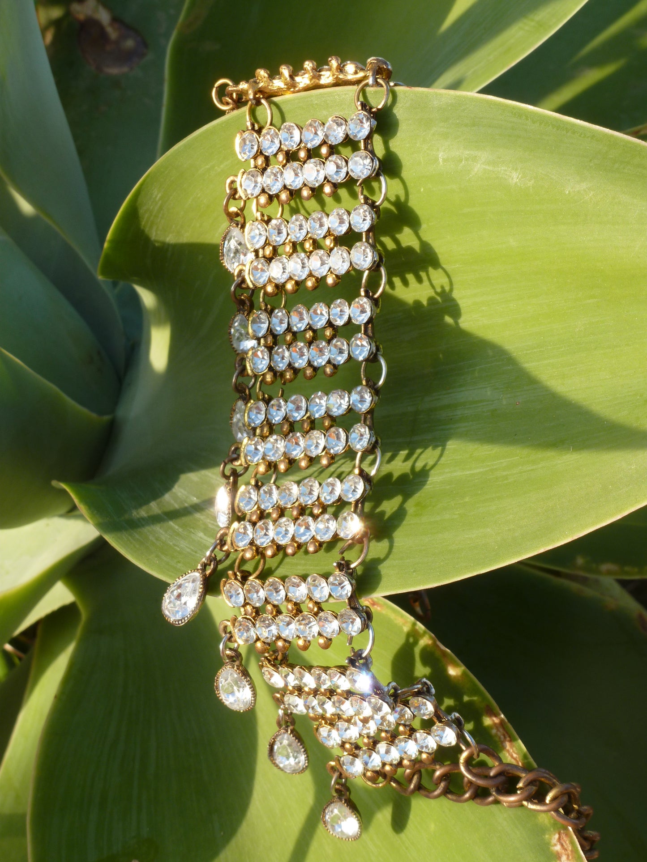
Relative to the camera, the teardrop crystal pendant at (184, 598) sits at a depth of 20.9 centimetres.
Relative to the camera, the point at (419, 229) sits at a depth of 19.6 centimetres.
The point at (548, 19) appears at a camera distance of 22.0 centimetres.
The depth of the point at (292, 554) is 21.0 centimetres.
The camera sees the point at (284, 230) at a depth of 21.2 centimetres.
